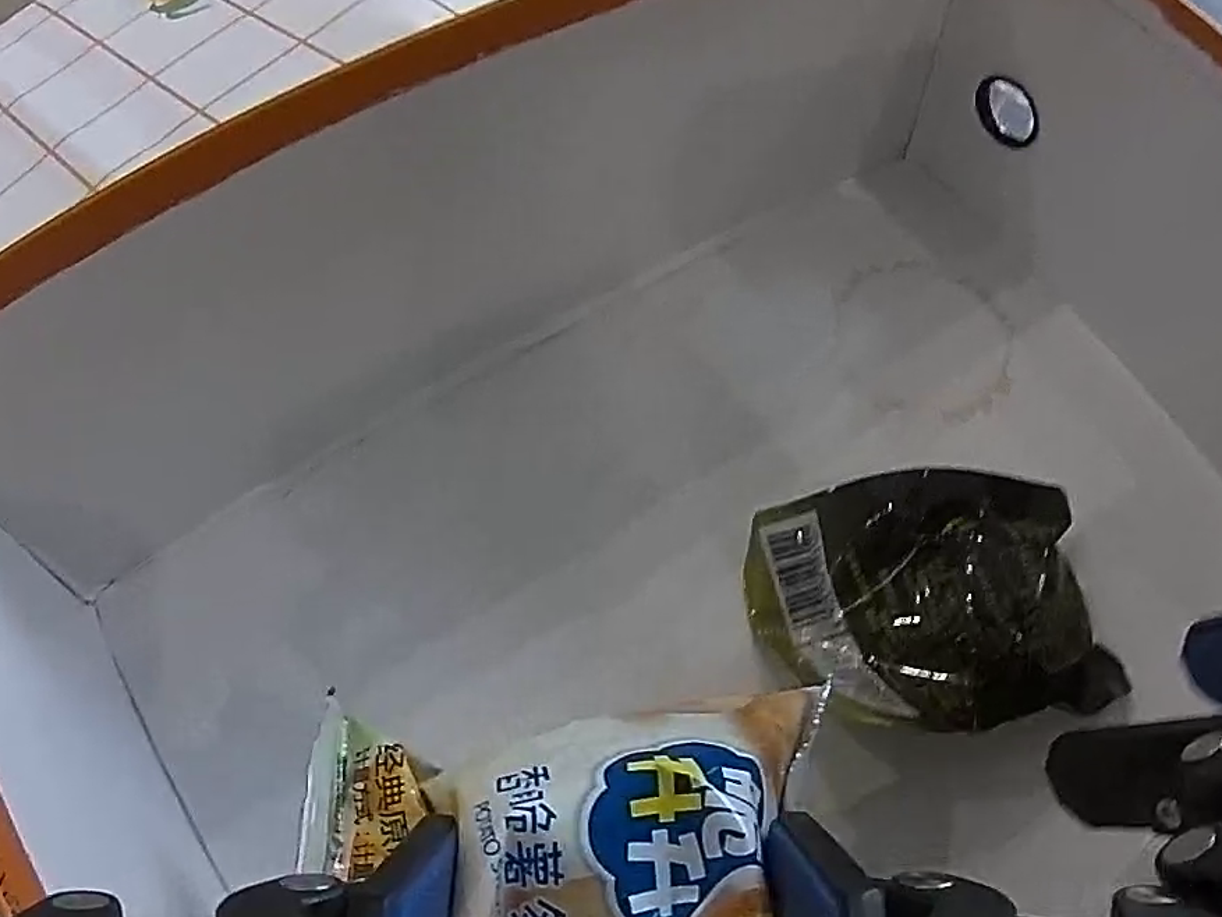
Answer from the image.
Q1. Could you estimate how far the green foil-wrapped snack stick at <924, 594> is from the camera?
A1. The green foil-wrapped snack stick at <924, 594> sits about 0.230m away.

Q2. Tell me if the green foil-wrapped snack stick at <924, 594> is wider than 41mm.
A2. yep

